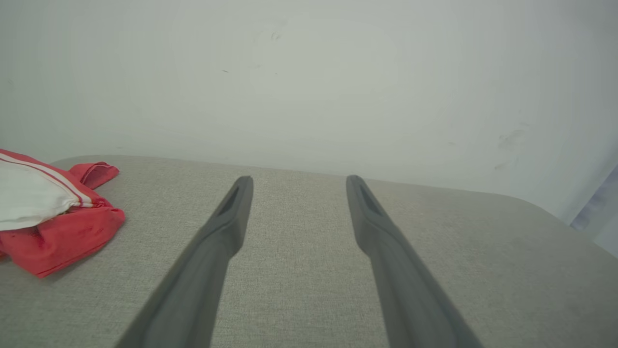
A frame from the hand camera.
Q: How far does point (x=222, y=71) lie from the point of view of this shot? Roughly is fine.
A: 0.55 m
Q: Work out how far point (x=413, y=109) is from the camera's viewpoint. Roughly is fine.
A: 0.63 m
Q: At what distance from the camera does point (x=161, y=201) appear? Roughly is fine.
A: 0.33 m
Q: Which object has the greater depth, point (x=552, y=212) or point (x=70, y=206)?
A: point (x=552, y=212)
